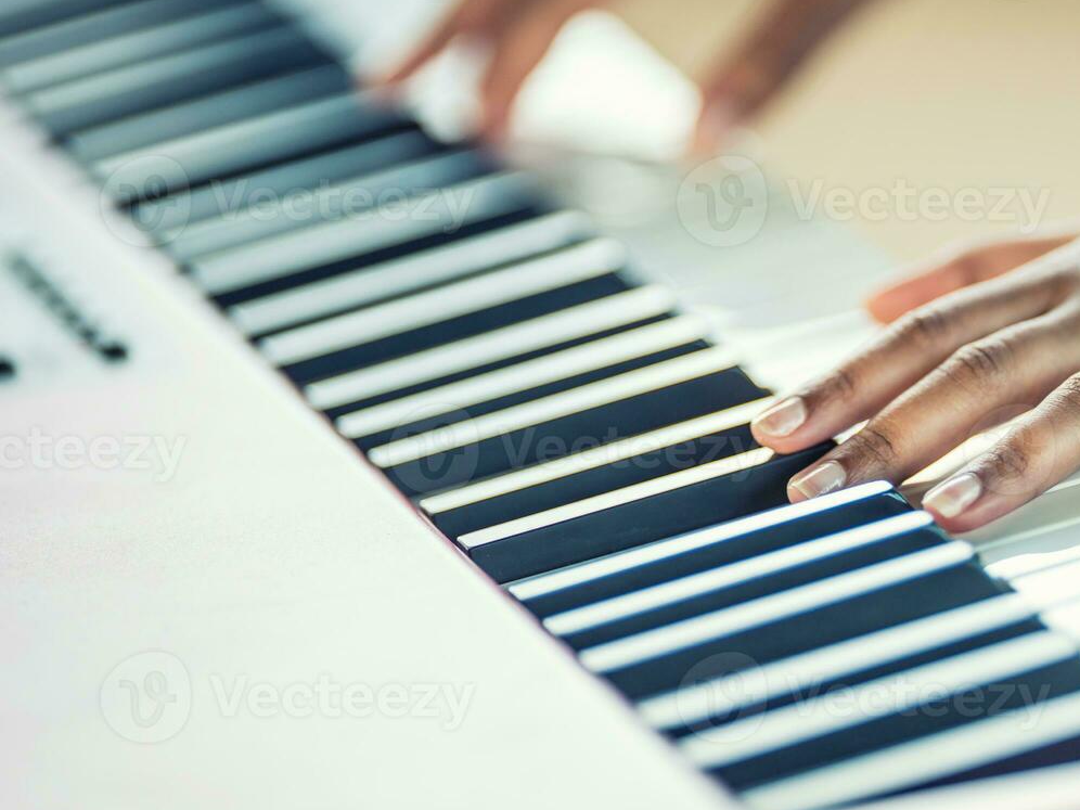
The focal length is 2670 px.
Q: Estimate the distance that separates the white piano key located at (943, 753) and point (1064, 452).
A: 132 mm
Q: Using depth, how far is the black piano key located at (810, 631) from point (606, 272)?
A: 250 mm
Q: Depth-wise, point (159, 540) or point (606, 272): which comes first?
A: Point (159, 540)
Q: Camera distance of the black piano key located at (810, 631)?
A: 587 mm
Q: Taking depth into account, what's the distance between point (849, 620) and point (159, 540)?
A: 177 mm
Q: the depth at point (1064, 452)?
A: 654 mm
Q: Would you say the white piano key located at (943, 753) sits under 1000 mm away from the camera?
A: Yes
